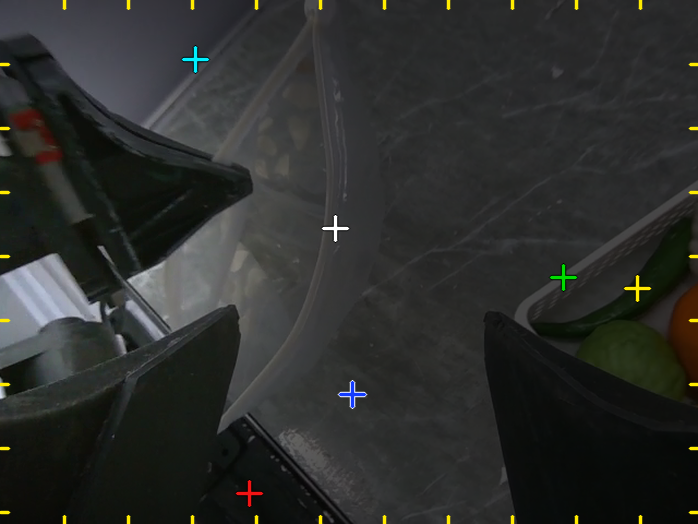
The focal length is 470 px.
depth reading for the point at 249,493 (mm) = 408
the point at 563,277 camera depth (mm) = 311
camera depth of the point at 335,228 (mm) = 226
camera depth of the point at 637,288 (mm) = 345
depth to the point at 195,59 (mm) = 607
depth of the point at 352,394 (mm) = 410
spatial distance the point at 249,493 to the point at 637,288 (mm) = 357
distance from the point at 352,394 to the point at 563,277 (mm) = 201
